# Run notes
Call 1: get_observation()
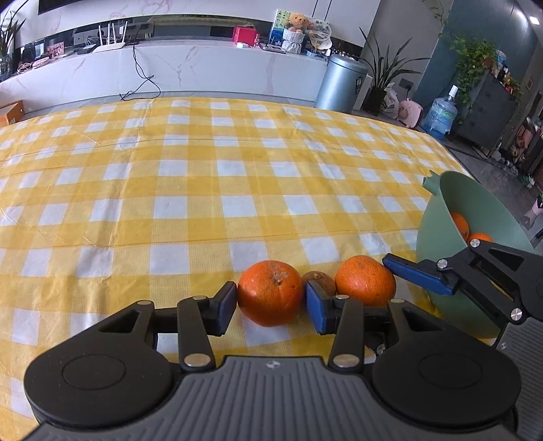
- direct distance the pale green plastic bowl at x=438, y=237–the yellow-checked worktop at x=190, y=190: 23 cm.
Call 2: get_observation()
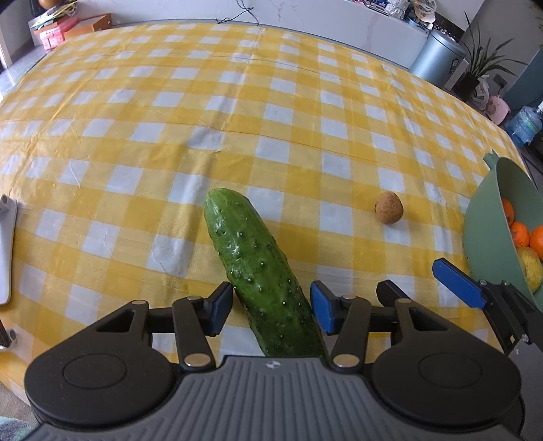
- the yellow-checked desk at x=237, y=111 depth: 25 cm.
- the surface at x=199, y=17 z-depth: 114 cm.
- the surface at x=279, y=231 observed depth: 20 cm.
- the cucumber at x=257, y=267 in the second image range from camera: 14 cm.
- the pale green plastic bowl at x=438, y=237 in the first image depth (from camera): 18 cm.
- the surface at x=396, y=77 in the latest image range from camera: 36 cm.
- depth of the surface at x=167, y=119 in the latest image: 23 cm.
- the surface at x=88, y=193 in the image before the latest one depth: 20 cm.
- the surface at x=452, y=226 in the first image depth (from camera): 16 cm.
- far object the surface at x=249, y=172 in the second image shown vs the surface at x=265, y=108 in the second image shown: The surface at x=265, y=108 in the second image shown.
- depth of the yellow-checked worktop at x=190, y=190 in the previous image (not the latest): 23 cm.
